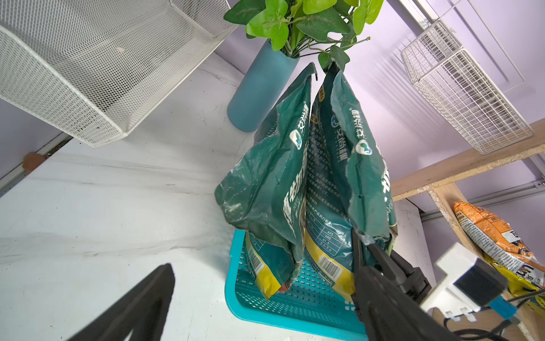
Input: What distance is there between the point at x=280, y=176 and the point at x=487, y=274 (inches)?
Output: Around 8.5 inches.
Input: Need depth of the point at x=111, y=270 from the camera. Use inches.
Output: The camera is 10.6 inches from the point at x=111, y=270.
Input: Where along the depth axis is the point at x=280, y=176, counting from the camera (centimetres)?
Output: Maybe 18.3 centimetres.
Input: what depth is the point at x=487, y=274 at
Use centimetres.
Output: 18.1 centimetres or so.
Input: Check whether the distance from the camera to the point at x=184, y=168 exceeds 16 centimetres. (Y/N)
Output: Y.
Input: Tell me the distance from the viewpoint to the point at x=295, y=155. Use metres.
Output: Maybe 0.203 metres.
